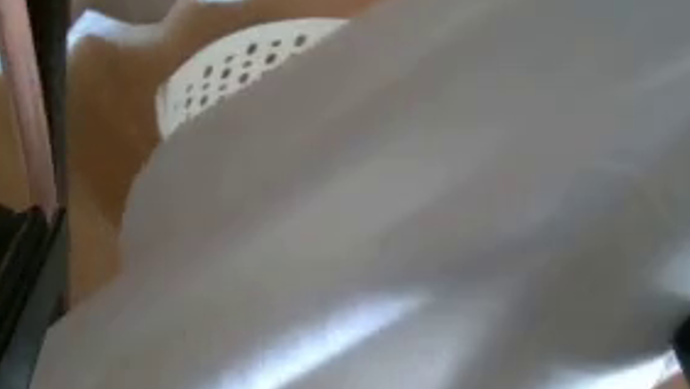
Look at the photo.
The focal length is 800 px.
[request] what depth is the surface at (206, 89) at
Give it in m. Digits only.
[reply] 1.069
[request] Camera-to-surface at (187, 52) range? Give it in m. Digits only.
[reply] 1.381
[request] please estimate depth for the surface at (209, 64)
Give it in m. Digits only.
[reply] 1.034
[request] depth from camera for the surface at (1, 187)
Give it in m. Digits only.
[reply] 1.183
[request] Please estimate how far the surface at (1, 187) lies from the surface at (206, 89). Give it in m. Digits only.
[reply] 0.375
